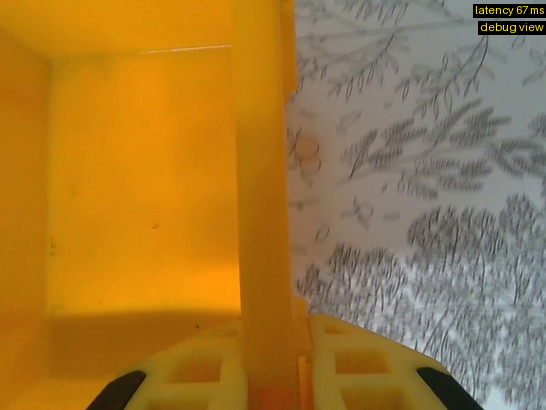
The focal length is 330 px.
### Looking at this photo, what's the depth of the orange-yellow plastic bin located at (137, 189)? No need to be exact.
14cm

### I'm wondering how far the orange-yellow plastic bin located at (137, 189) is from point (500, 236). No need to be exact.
15cm

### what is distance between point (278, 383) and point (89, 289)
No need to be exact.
11cm

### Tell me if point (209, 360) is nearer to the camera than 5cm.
No

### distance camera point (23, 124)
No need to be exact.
13cm

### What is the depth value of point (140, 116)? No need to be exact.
14cm

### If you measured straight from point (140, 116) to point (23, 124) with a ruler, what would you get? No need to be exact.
5cm

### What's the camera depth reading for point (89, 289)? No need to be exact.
14cm

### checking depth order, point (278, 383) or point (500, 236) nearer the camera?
Point (278, 383)

